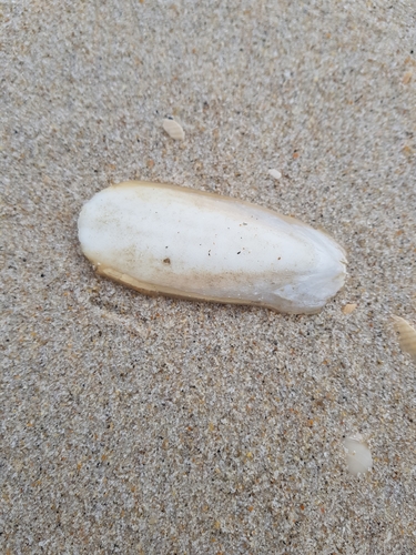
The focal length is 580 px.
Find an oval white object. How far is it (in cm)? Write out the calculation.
Position in the image: (209, 248)
Edge pixels: (78, 221), (344, 276)
Span in pixels = sqrt((344 - 78)^2 + (276 - 221)^2) = 272 px
Physical span: about 9.8 cm
Depth = focal length * physical span / span in pixels = 580 * 9.8 / 272 = 20.9 cm
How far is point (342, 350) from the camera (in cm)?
21.1
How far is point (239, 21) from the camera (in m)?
0.22
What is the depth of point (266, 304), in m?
0.21
